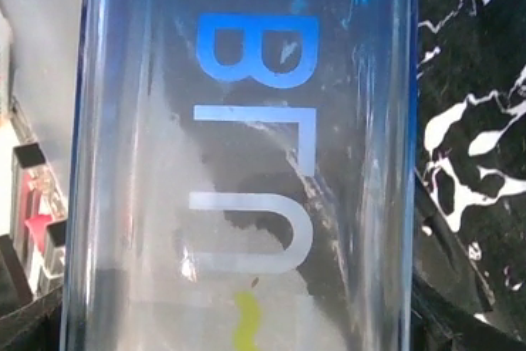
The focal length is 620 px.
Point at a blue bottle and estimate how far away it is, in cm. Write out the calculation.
Pixel: (236, 326)
Edge pixels: (72, 190), (412, 200)
Size in pixels = sqrt((412 - 72)^2 + (200 - 190)^2) = 340 px
Physical size ≈ 5.7 cm
Distance from the camera = focal length * physical size / size in pixels = 620 * 5.7 / 340 = 10.4 cm
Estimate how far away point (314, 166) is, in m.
0.102
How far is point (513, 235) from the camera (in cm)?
21.4
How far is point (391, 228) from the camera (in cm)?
10.2
